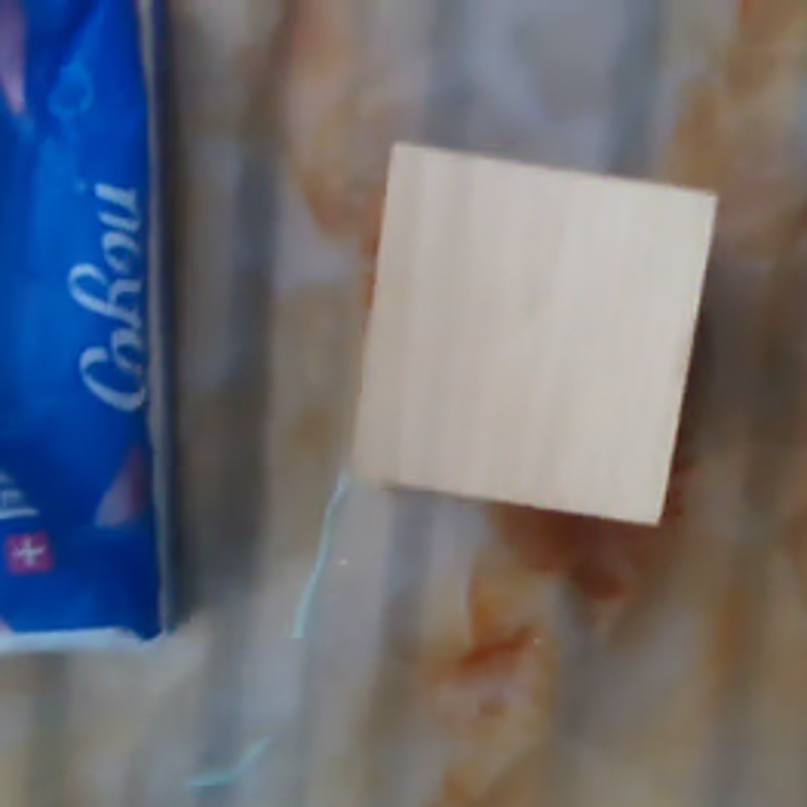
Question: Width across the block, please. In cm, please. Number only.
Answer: 5.8

